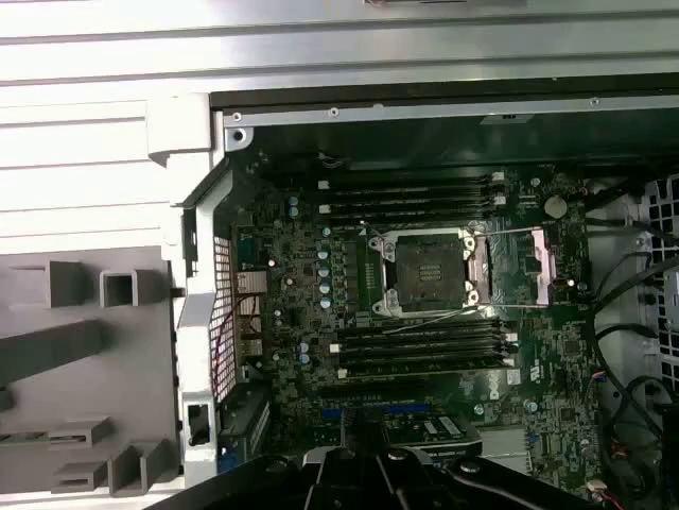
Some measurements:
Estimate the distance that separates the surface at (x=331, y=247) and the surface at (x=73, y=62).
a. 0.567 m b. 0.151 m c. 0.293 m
c.
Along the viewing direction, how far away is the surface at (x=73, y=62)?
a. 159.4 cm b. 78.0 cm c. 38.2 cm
c.
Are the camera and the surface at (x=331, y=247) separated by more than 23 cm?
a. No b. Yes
b.
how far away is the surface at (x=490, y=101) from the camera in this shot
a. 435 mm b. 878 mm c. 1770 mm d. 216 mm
d.
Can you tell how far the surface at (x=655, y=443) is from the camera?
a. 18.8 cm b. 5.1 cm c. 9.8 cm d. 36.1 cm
d.
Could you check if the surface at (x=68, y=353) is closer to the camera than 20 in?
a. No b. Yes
b.
